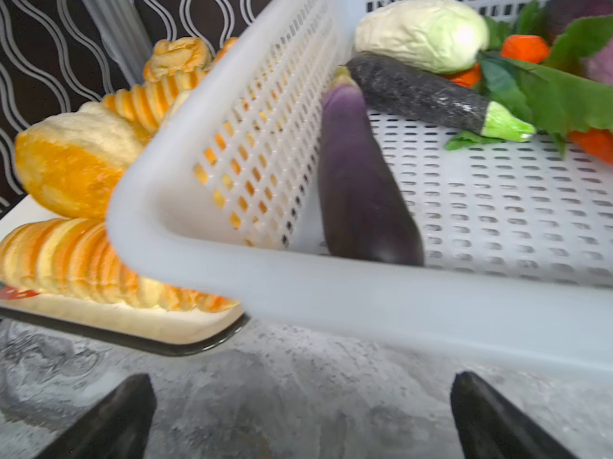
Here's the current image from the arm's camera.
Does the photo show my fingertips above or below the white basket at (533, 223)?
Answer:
below
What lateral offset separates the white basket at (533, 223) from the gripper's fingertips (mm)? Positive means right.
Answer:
+138
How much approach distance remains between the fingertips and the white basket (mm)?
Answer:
100
